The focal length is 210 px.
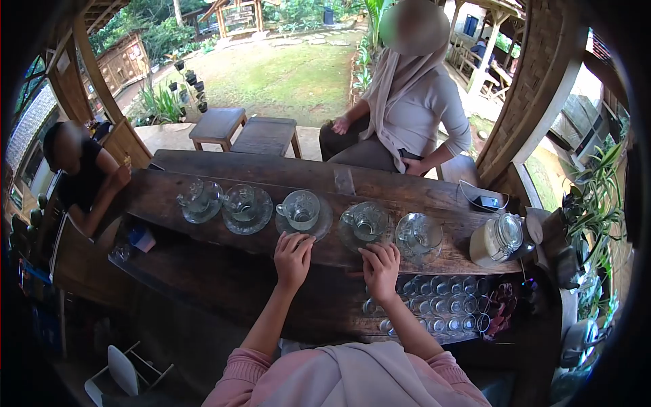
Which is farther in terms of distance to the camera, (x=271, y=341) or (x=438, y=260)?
(x=438, y=260)

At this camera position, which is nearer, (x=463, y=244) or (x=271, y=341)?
(x=271, y=341)

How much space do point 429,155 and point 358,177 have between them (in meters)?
0.328

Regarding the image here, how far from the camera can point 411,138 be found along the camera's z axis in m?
0.778

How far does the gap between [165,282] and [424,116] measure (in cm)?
112.3

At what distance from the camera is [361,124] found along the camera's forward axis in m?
0.955

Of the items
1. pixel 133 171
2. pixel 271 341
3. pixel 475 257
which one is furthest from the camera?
pixel 133 171

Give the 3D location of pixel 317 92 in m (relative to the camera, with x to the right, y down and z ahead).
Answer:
(-0.086, -1.715, 3.139)

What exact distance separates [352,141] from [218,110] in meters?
0.980

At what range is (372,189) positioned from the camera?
0.773 meters

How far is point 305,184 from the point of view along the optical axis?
2.491 ft

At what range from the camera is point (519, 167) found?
2.404ft

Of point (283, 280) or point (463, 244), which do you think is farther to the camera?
point (463, 244)

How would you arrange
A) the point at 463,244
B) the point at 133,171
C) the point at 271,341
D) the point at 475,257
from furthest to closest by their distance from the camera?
the point at 133,171 → the point at 463,244 → the point at 475,257 → the point at 271,341

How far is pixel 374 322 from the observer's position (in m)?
0.518

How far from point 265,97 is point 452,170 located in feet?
10.122

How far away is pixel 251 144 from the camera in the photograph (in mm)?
1047

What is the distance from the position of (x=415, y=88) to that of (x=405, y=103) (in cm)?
7.3

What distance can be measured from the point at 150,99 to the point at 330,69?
12.386 ft

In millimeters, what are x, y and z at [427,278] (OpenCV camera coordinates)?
(340, 269, 578)

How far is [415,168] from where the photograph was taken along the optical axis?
2.624 feet

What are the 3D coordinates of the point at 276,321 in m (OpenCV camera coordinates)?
(-0.103, 0.276, 0.392)

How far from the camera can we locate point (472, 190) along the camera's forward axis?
795mm
